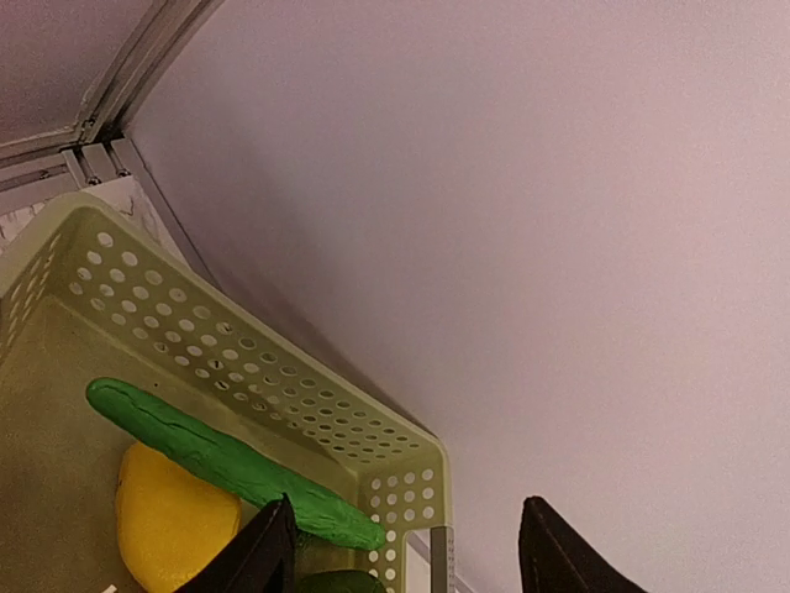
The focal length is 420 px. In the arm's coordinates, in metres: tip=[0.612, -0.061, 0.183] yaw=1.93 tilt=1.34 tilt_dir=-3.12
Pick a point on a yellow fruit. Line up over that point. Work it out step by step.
Yellow fruit: at (177, 519)
Going straight down, the gripper lands at: (183, 536)
Error right in the picture ≈ -0.004 m
Error up in the picture ≈ 0.007 m
Picture right, in the arm's axes = (cos(yaw), sin(yaw)) = (cos(1.93), sin(1.93)) = (-0.352, 0.936)
Picture up, in the arm's axes = (-sin(yaw), cos(yaw)) = (-0.936, -0.352)
Move = error right * picture right + error up * picture up = -0.004 * (-0.352, 0.936) + 0.007 * (-0.936, -0.352) = (-0.005, -0.006) m
Target = tip + move = (0.612, -0.061) + (-0.005, -0.006) = (0.607, -0.067) m
Length of the move = sqrt((-0.005)^2 + (-0.006)^2) = 0.008 m
Lined up already (within 0.02 m)? 0.008 < 0.02, so yes
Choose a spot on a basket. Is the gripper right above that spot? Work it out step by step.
Basket: at (100, 303)
Going straight down, the gripper lands at: (183, 536)
Error right in the picture ≈ -0.071 m
Error up in the picture ≈ 0.100 m
Picture right, in the arm's axes = (cos(yaw), sin(yaw)) = (cos(1.93), sin(1.93)) = (-0.352, 0.936)
Picture up, in the arm's axes = (-sin(yaw), cos(yaw)) = (-0.936, -0.352)
Move = error right * picture right + error up * picture up = -0.071 * (-0.352, 0.936) + 0.100 * (-0.936, -0.352) = (-0.069, -0.102) m
Target = tip + move = (0.612, -0.061) + (-0.069, -0.102) = (0.543, -0.163) m
Length of the move = sqrt((-0.069)^2 + (-0.102)^2) = 0.123 m
Lined up (within 0.02 m)? 0.123 >= 0.02, so no
